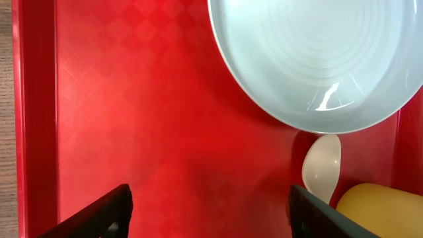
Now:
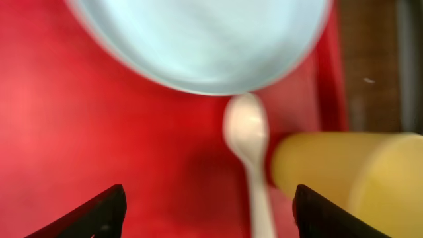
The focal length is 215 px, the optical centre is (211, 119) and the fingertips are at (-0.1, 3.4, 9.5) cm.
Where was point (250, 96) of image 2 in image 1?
[335, 138]
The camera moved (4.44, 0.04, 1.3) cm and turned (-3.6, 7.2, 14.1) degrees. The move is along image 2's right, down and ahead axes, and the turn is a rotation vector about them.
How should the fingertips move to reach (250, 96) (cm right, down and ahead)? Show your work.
In image 1: (335, 138)
Lens distortion: small
Without the rotation = (335, 138) rotated by (3.6, -7.2, -14.1) degrees = (301, 98)
Shift in x = 301 - 250 = 51 px
Pixels from centre = 301 - 211 = 90 px
Depth = (focal length × move right - pixels from centre × move ahead) / shift = (215 × 4.44 - 90 × 1.3) / 51 = (954.6 - 117) / 51 = 837.6 / 51 = 16.4 cm
Right of the camera = (x - centre x) × depth / focal length = (250 - 211) × 16.4 / 215 = 3.0 cm
Down from the camera = (y - centre y) × depth / focal length = (96 - 119) × 16.4 / 215 = -1.8 cm
Offset = (right, down, depth) - fingertips = (3.0, -1.8, 16.4) - (-0.1, 3.4, 9.5) = (3.1, -5.2, 6.9) cm
Between the fingers? no
